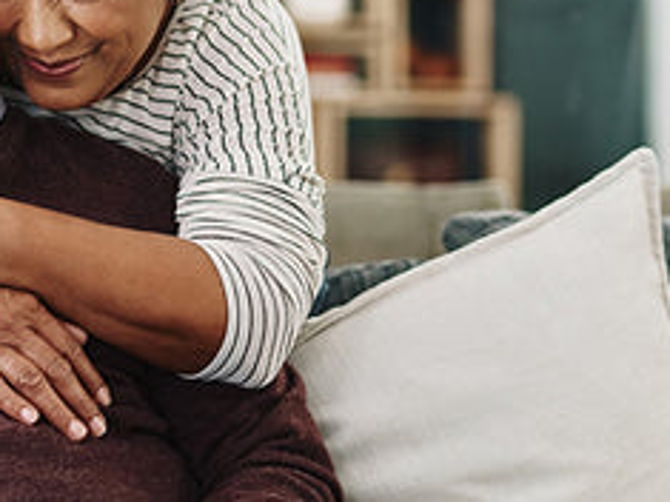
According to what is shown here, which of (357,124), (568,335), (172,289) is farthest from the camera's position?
(357,124)

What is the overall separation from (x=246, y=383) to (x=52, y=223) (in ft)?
0.73

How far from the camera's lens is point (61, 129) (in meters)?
1.39

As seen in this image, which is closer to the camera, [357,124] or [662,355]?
[662,355]

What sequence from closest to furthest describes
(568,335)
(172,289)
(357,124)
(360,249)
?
(172,289)
(568,335)
(360,249)
(357,124)

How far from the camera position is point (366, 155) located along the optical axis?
5.21m

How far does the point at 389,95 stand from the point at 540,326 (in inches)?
145

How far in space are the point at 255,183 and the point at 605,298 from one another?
0.37 metres

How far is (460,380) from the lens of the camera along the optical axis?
143 cm

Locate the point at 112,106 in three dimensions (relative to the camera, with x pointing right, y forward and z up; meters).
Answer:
(-0.21, 1.39, 0.13)

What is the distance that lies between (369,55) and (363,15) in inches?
5.4

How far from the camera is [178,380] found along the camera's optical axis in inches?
52.1

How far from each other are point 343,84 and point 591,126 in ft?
3.16

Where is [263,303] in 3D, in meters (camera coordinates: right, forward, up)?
(-0.06, 1.26, -0.04)

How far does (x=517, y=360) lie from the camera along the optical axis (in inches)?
56.4

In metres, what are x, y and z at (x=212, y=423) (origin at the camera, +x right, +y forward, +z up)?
(-0.11, 1.33, -0.15)

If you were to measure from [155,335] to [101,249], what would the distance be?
84 mm

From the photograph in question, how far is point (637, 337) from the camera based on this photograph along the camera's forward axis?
57.4 inches

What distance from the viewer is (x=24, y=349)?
1.22 metres

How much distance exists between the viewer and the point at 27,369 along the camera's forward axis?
3.95 ft

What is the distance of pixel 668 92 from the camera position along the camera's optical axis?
18.0 feet

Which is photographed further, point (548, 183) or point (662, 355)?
point (548, 183)
